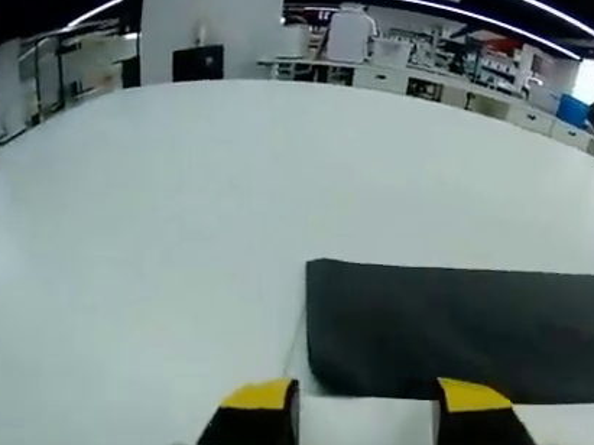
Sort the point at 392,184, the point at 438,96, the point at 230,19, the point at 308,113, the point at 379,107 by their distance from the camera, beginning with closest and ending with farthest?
the point at 392,184 → the point at 308,113 → the point at 379,107 → the point at 230,19 → the point at 438,96

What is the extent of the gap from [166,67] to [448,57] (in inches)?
207.92

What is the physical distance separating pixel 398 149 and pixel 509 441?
1.242ft

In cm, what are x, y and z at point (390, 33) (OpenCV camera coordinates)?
(166.3, -391.1, 515.4)

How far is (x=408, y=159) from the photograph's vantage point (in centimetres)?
35.2

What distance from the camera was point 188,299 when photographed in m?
0.163

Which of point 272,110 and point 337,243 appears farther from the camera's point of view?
point 272,110

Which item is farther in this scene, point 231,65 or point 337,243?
point 231,65

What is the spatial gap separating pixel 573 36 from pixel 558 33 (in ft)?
1.119

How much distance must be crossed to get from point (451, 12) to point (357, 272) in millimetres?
6659

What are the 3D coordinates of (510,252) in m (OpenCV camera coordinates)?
(0.170, 0.021, 0.200)

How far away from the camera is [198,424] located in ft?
0.340

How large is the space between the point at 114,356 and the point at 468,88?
252.5 centimetres

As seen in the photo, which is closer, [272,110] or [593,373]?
[593,373]

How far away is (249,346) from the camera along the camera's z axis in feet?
0.455

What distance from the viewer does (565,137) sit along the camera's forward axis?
1.608 metres

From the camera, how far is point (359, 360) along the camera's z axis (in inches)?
5.11

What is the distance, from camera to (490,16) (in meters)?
4.142

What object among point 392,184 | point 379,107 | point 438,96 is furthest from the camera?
point 438,96

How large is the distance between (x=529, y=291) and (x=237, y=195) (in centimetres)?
24.4

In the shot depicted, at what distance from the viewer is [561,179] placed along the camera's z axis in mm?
377

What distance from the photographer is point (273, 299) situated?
0.164 metres

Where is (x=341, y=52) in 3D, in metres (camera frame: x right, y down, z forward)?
(0.261, -1.242, 1.962)
